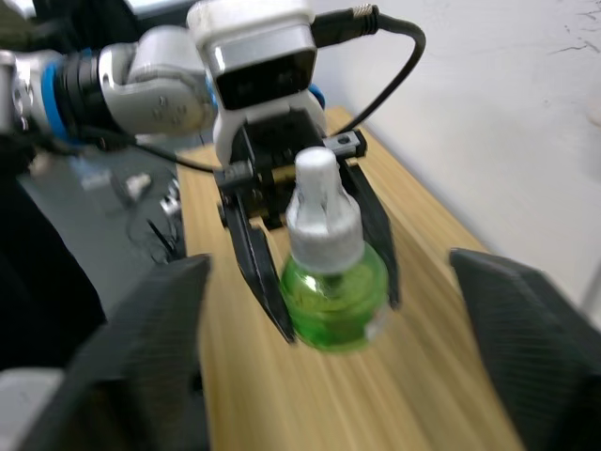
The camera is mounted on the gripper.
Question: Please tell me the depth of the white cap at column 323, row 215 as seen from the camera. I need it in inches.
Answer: Approx. 4.8 inches

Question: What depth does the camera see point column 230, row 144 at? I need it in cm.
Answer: Approx. 19.7 centimetres

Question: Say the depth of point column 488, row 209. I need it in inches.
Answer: Approx. 16.8 inches

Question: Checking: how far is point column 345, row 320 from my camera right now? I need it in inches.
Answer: Approx. 5.7 inches

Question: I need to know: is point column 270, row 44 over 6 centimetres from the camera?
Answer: Yes

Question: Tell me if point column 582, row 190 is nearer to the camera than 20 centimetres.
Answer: No

